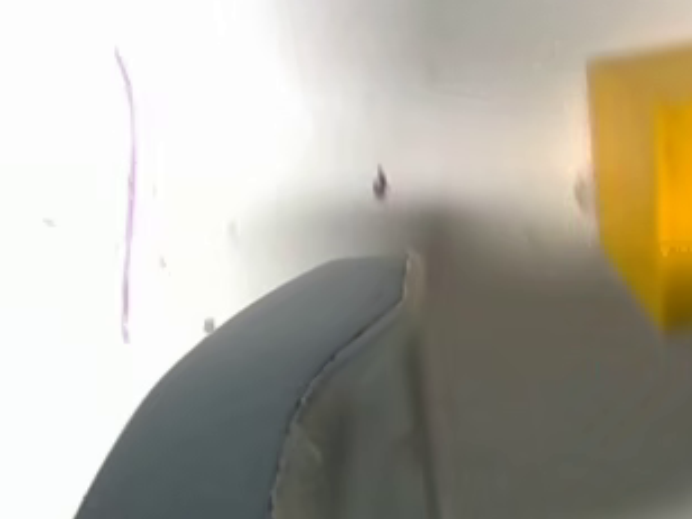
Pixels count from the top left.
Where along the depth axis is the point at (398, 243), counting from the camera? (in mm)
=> 180
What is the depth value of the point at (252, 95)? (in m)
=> 0.169
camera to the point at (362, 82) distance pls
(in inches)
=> 6.6
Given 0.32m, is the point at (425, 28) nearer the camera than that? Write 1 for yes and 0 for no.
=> 1
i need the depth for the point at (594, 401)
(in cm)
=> 19.4
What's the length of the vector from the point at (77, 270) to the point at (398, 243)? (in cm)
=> 6.5
